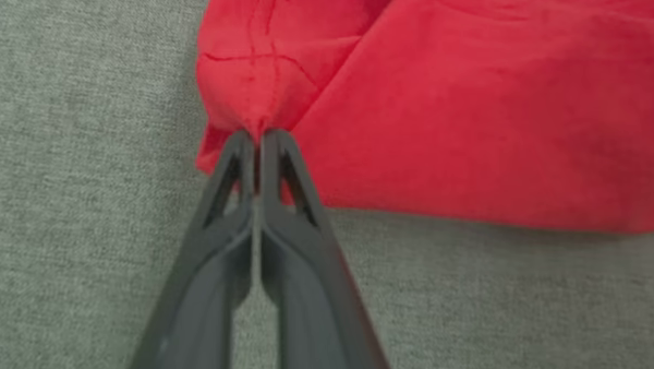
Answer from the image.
- What is the distance between the camera and the red shorts at [534, 23]? Reply in plain English.
- 17.9 cm, roughly.
- Is point [458, 79] at less than 30 cm from the camera? Answer yes or no.
- Yes.
- In this image, which is closer: point [55, 286] or point [185, 169]? Reply in plain English.
- Point [55, 286] is closer.
- Can you tell how far point [628, 115] is from the camera? Reply in plain English.
- 17.5 cm.
